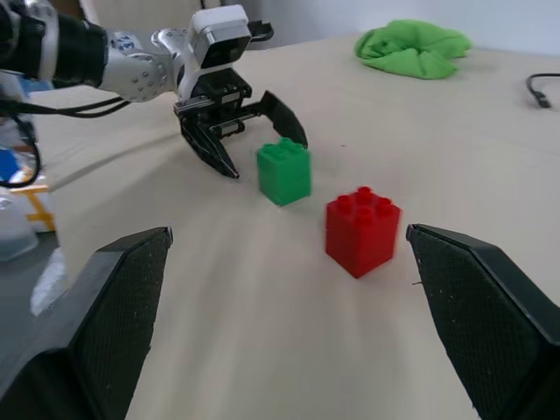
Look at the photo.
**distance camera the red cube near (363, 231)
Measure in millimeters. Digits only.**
181

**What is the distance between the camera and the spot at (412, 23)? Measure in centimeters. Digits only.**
57.7

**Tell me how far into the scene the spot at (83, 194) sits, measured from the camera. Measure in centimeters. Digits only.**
30.1

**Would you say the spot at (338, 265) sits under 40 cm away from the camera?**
Yes.

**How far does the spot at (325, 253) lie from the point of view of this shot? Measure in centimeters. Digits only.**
22.0

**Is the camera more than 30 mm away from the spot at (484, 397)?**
Yes.

